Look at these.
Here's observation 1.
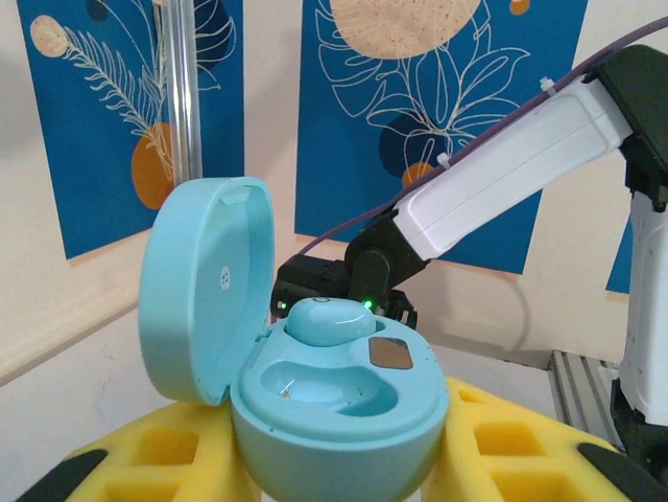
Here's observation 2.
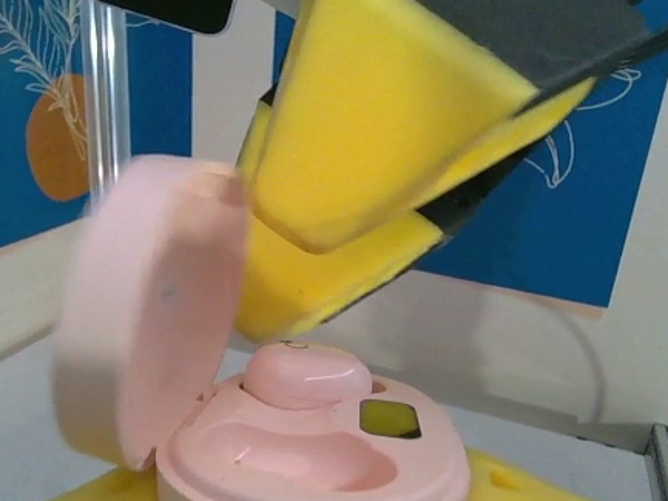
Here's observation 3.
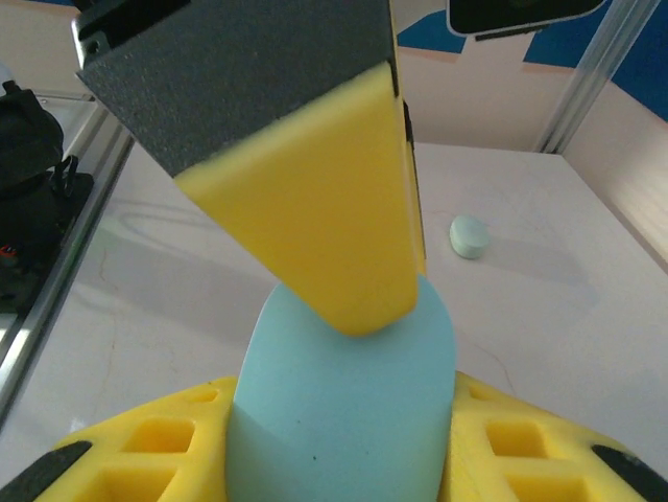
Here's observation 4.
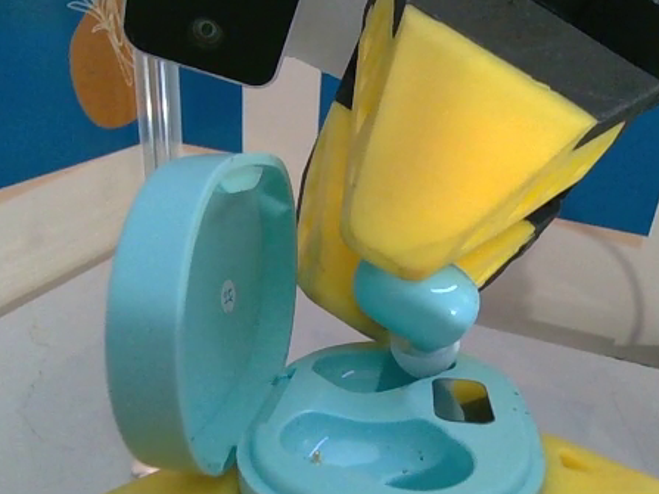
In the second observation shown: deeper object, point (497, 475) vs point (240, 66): Point (240, 66).
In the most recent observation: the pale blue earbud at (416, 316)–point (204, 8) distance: 107 millimeters.
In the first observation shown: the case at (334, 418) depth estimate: 61 millimeters.
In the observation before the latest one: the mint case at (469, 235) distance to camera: 488 millimeters.
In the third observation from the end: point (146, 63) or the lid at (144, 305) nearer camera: The lid at (144, 305).
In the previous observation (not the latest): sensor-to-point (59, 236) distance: 417 millimeters.
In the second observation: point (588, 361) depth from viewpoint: 699 millimeters.
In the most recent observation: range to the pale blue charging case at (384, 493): 61 millimeters.
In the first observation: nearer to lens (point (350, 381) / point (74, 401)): Point (350, 381).
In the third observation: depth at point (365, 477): 68 millimeters.
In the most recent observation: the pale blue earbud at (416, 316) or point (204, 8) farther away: Point (204, 8).
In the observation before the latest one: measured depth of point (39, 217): 386 millimeters.
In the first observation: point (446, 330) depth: 760 millimeters.
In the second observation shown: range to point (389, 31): 83 millimeters.
